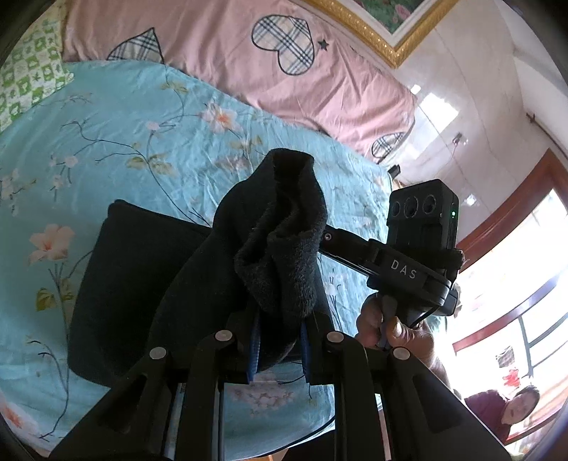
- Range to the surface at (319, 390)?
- approx. 0.199 meters
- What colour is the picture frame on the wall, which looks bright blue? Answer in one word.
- Gold
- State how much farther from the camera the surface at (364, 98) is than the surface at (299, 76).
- approx. 0.096 meters
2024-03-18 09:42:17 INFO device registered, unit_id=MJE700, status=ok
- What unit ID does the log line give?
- The unit ID in the log line is MJE700.
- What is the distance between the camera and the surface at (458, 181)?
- approx. 1.301 meters
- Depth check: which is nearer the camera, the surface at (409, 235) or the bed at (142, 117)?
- the surface at (409, 235)
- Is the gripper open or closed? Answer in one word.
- Closed
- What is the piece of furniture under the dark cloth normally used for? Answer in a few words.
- Sleeping or resting on
